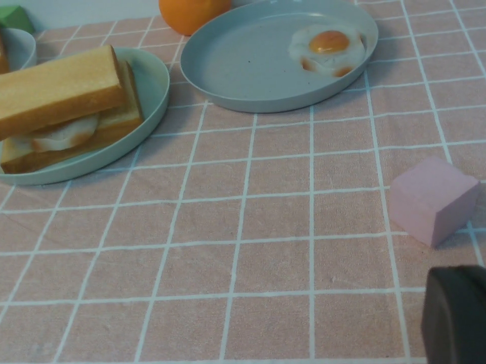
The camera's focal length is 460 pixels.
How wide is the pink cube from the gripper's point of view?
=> About 5.0 cm
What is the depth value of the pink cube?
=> About 25.2 cm
